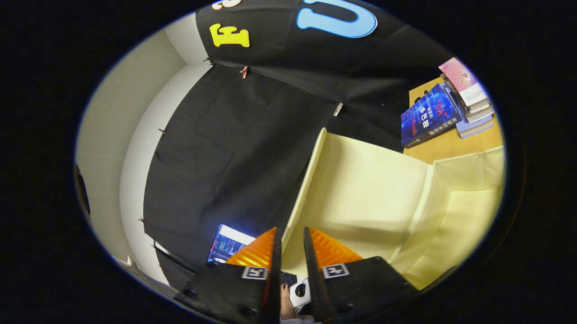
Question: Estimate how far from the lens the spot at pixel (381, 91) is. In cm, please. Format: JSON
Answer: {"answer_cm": 59}

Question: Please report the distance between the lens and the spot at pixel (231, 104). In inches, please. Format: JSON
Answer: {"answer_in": 34}

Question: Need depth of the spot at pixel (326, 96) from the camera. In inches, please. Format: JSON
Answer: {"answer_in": 31}

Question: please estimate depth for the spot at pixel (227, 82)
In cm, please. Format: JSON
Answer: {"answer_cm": 87}

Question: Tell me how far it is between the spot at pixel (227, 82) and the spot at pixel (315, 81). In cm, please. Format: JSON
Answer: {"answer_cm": 67}

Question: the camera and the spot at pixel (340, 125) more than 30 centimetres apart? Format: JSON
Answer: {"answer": true}

